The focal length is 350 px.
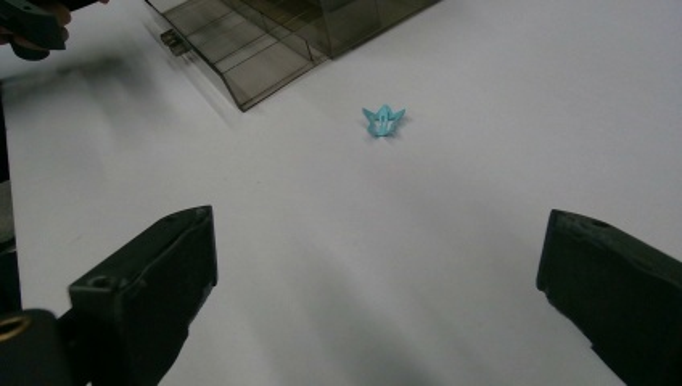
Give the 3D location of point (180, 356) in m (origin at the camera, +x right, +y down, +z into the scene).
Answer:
(-0.068, 0.069, 0.147)

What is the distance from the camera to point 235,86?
0.236 metres

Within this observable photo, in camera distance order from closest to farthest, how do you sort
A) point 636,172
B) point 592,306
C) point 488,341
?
point 592,306, point 488,341, point 636,172

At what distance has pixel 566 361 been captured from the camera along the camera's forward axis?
11.9 cm

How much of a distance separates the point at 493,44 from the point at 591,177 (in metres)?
0.122

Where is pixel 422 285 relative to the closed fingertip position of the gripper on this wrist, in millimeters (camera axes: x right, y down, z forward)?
(25, 32, 33)

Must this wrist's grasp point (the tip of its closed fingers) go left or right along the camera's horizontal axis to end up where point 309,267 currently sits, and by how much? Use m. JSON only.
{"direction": "left", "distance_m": 0.023}

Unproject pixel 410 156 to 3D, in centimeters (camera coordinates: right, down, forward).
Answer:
(3.8, -1.9, 18.9)

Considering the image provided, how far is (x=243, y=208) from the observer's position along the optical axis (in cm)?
19.1

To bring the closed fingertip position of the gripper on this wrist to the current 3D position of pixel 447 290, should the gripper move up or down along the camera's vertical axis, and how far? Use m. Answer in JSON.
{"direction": "down", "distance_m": 0.033}

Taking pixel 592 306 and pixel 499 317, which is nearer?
pixel 592 306

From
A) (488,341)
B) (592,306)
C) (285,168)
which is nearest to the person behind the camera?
(592,306)

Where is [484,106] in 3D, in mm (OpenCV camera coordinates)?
(83, -49, 201)

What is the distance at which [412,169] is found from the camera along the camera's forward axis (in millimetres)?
183

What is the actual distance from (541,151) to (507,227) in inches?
1.94

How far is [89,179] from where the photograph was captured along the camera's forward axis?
23.3 cm

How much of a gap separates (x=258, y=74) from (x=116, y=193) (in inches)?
4.71

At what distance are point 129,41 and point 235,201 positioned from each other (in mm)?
278

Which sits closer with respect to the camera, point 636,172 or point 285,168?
point 636,172

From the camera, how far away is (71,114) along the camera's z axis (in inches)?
11.37

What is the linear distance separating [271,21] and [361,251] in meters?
0.252

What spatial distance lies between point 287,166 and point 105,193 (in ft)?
0.398

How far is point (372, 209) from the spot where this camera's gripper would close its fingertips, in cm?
6.1

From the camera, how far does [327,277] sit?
156mm

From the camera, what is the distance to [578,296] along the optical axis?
0.077m

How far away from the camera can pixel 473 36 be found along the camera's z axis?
247 millimetres

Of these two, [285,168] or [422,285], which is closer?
[422,285]
